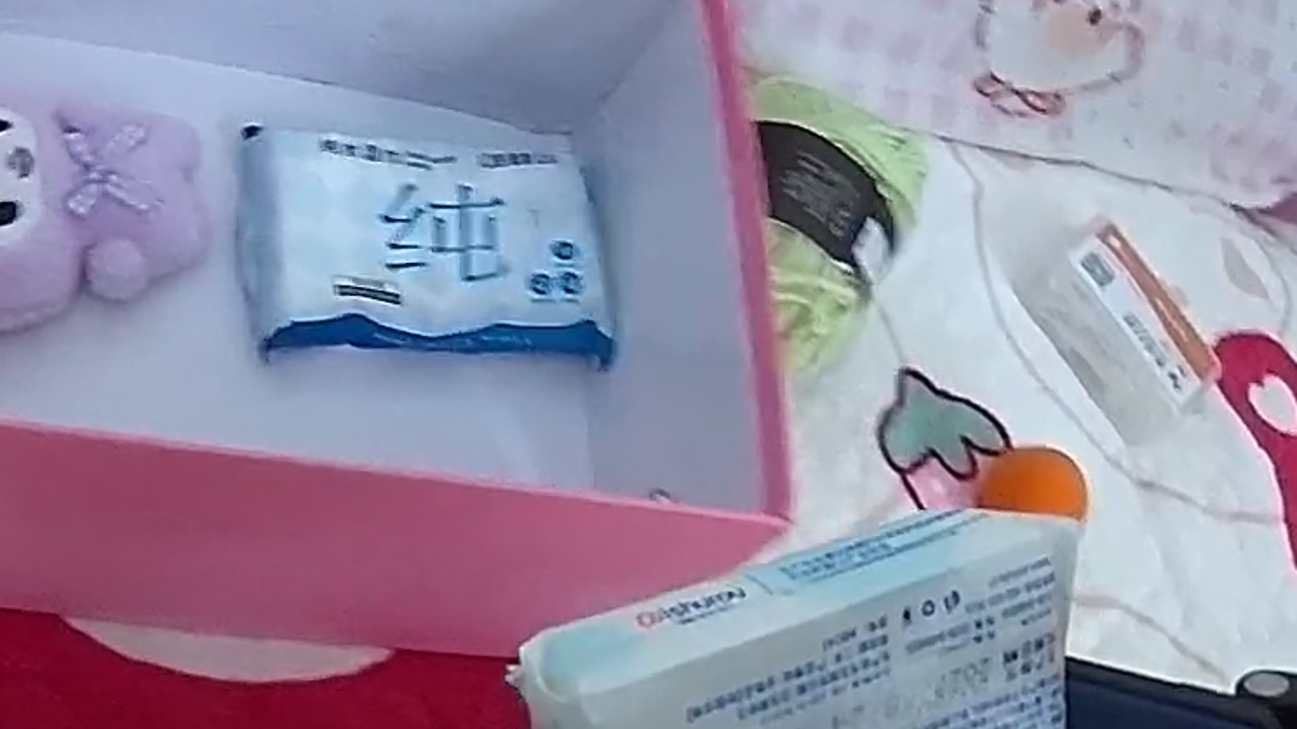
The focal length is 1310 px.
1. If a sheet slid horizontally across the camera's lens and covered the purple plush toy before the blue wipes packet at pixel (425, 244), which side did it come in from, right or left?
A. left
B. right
A
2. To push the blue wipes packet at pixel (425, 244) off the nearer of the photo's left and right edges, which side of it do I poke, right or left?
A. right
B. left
A
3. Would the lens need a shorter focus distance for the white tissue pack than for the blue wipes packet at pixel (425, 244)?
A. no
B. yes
B
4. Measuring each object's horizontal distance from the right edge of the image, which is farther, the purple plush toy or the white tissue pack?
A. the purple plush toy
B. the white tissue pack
A
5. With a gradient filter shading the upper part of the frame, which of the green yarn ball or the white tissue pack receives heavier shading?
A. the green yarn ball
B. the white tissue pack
A
